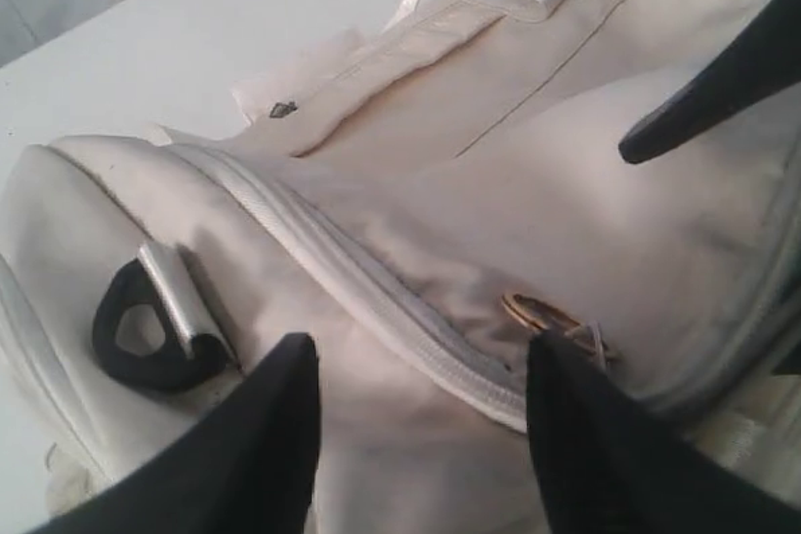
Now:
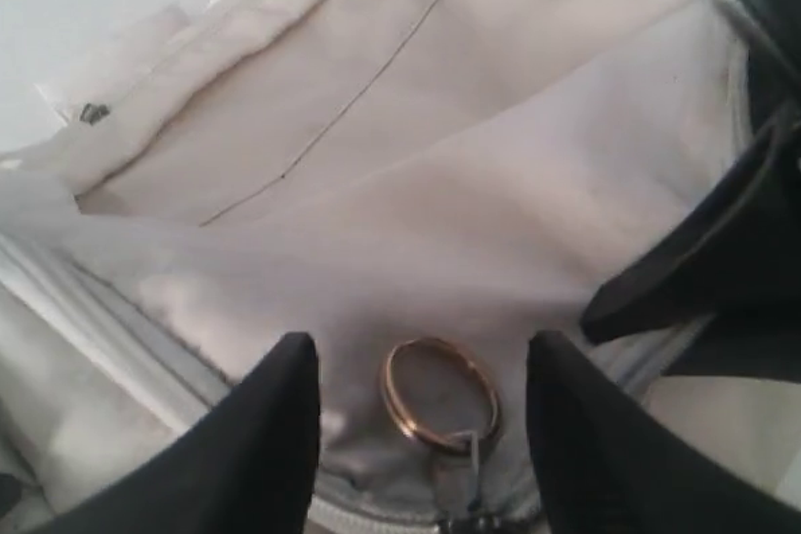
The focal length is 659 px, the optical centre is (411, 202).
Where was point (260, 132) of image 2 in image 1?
[426, 131]
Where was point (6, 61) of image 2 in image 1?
[209, 69]
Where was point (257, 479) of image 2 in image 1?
on the gripper
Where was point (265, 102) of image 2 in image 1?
[432, 107]
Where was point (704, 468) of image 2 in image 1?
on the gripper
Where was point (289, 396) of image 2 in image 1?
on the gripper
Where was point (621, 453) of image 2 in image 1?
on the gripper
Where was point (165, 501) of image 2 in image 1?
on the gripper
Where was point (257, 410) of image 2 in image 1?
on the gripper
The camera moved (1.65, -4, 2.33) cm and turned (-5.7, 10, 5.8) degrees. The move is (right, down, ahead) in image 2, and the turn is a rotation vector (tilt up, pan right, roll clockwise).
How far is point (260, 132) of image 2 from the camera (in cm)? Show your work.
Match in image 1: (426, 131)
Lens distortion: small
Corrected for the turn = (426, 131) rotated by (5.7, -10, -5.8) degrees = (299, 67)
Shift in y = 67 − 132 = -65 px
Pixels from centre = 67 − 202 = -135 px
Depth = (focal length × move down − pixels from centre × move ahead) ÷ shift = (659 × (-4) − (-135) × 2.33) ÷ (-65) = (-2636 − (-314.55)) ÷ (-65) = -2321.45 ÷ (-65) = 35.7 cm
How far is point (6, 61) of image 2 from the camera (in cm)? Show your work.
Match in image 1: (209, 69)
Lens distortion: small
Corrected for the turn = (209, 69) rotated by (5.7, -10, -5.8) degrees = (50, 16)
Shift in y = 16 − 61 = -45 px
Pixels from centre = 16 − 202 = -186 px
Depth = (focal length × move down − pixels from centre × move ahead) ÷ shift = (659 × (-4) − (-186) × 2.33) ÷ (-45) = (-2636 − (-433.38)) ÷ (-45) = -2202.62 ÷ (-45) = 48.9 cm
